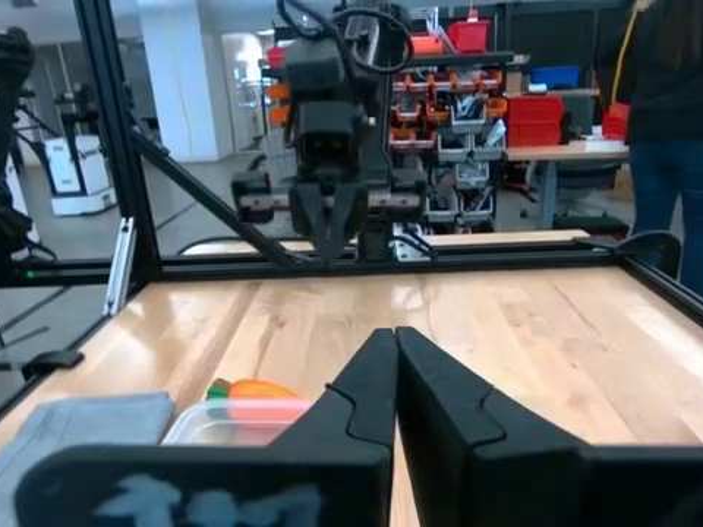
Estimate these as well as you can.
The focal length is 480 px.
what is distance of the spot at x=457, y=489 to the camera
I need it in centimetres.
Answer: about 6.3 cm
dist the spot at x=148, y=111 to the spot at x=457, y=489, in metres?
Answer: about 5.600 m
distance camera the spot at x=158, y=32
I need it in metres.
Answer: about 4.779 m
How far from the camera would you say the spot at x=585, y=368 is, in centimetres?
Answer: about 46.6 cm
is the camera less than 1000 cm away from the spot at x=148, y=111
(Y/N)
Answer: Y
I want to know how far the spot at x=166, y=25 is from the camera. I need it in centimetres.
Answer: about 475.8 cm
